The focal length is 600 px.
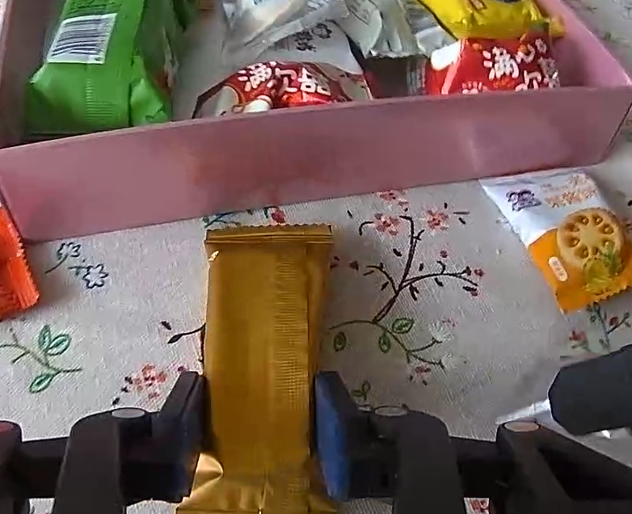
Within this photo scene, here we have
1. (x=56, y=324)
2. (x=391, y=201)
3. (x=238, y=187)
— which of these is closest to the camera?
(x=56, y=324)

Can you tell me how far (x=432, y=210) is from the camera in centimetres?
22.6

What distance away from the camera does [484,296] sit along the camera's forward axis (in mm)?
204

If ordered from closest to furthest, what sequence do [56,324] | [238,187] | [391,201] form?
[56,324], [238,187], [391,201]

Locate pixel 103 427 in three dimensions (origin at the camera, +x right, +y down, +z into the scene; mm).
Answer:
(-35, 28, 93)

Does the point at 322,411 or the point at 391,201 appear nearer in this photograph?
the point at 322,411

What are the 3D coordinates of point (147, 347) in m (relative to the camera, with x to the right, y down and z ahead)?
(-0.051, 0.028, 0.178)

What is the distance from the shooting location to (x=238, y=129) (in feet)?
0.589

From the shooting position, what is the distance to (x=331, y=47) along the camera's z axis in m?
0.249

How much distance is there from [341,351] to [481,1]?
168 millimetres

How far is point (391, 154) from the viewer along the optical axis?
210mm

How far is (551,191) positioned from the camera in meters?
0.224

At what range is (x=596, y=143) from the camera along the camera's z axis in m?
0.241

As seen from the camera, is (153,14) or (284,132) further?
(153,14)

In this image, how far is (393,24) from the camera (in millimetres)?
240

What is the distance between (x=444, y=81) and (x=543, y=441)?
168 mm

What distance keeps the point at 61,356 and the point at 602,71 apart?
246 millimetres

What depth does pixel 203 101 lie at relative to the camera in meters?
0.220

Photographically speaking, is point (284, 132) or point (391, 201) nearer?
point (284, 132)

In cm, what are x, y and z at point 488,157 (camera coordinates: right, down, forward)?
(6.8, -3.8, 22.7)

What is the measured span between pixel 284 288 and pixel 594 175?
0.167 meters

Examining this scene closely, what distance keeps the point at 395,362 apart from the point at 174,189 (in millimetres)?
91

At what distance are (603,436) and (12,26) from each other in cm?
26.0
